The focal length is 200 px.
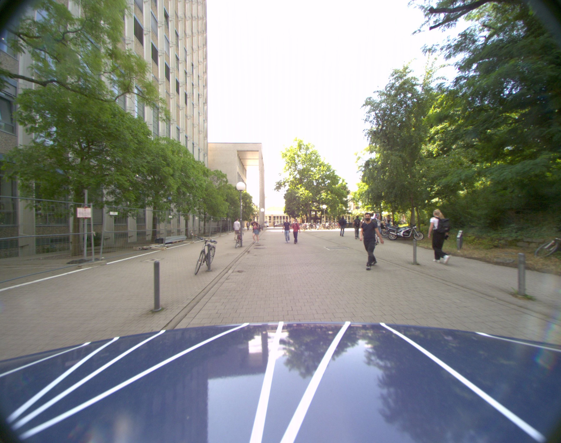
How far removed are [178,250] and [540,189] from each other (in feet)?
52.6

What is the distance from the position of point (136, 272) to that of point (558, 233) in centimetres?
1368

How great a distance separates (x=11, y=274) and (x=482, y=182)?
50.1 ft

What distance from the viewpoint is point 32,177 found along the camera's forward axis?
6493 mm

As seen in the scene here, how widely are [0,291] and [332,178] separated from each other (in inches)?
1593

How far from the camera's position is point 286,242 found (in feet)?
45.6

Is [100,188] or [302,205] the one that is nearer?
[100,188]

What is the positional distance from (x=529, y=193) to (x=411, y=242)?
536cm

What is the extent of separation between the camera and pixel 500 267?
19.9 ft

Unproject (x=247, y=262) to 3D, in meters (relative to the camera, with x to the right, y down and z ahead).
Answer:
(-1.42, 1.64, 8.28)

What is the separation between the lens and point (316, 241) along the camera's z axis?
49.6 ft

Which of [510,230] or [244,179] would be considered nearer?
[510,230]

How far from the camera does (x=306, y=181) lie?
45.7 meters

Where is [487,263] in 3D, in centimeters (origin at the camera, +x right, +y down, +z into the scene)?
(690, 134, 661)

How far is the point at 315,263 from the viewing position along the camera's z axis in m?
7.71

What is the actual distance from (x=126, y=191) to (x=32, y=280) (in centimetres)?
406

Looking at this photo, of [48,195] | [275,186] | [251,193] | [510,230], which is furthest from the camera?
[275,186]

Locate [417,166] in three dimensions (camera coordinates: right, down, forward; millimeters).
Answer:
(8472, -3541, 12291)

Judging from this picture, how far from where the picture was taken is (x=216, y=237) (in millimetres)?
19641

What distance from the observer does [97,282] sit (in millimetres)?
5233

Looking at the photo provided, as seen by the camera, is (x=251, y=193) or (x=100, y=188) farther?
(x=251, y=193)

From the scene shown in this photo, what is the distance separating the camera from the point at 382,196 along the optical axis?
15536mm

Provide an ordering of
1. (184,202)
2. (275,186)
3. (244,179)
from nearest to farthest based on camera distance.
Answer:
1. (184,202)
2. (275,186)
3. (244,179)
